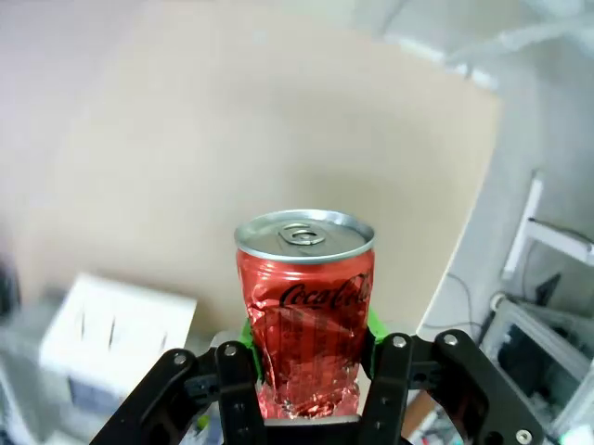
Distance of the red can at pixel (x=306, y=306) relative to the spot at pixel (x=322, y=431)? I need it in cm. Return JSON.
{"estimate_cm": 4.0}
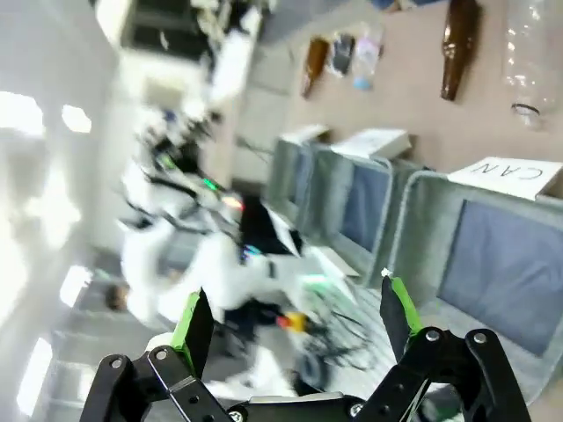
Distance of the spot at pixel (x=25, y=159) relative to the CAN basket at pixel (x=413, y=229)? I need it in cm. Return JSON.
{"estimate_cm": 308.0}
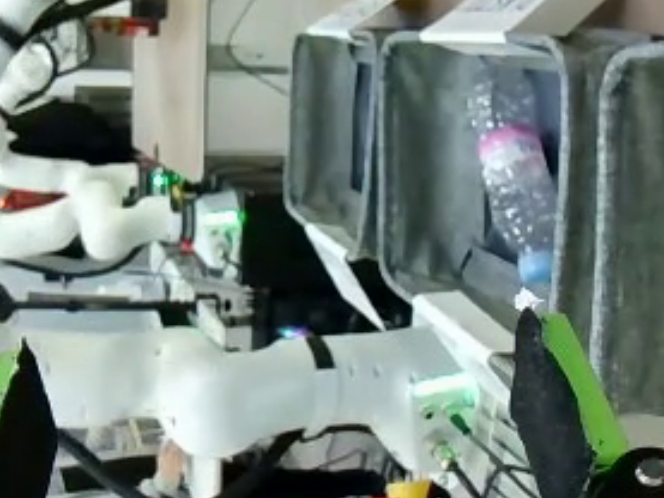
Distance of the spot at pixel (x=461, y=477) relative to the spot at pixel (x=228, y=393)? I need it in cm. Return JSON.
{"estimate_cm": 26.7}
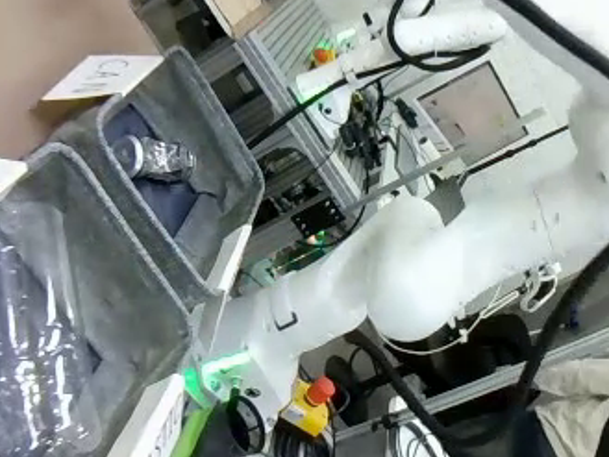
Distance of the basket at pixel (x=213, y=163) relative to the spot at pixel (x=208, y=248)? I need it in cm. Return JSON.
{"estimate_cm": 13.3}
